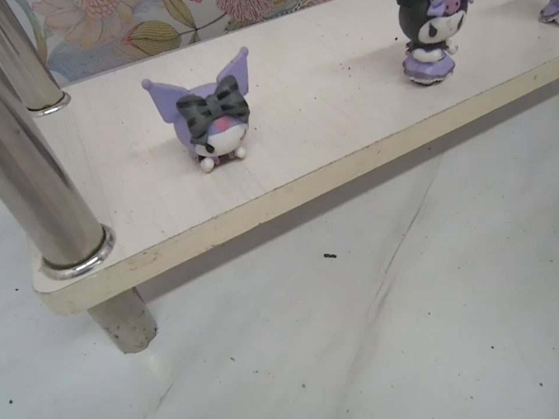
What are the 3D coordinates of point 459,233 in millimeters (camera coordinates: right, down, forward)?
(113, 14, 241)

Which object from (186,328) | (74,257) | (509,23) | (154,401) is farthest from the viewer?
(509,23)

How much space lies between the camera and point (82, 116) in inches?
10.84

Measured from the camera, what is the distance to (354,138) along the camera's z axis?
21.3 cm

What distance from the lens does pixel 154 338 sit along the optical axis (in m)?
0.219

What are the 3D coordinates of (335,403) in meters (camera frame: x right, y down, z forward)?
(0.027, 0.085, 0.178)

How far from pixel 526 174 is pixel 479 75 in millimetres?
78

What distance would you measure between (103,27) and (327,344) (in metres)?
0.495

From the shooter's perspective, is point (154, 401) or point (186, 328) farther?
point (186, 328)

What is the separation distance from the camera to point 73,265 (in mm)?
171

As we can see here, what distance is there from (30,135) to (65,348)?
12.8 centimetres

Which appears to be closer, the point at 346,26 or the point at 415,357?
the point at 415,357

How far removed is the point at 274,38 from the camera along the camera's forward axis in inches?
12.96

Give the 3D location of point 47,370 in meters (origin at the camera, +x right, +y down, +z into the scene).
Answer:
(-0.123, 0.082, 0.215)

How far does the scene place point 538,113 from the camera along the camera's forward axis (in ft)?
1.050

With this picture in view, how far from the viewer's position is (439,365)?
0.602 feet

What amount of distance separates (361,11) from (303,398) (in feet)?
0.979

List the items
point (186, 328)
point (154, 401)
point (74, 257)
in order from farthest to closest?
point (186, 328) → point (154, 401) → point (74, 257)

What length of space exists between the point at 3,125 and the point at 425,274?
0.204m

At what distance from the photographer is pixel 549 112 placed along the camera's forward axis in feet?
1.049

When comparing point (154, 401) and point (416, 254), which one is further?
point (416, 254)

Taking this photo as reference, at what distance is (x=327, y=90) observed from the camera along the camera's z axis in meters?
0.255

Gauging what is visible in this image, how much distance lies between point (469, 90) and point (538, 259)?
0.101 m
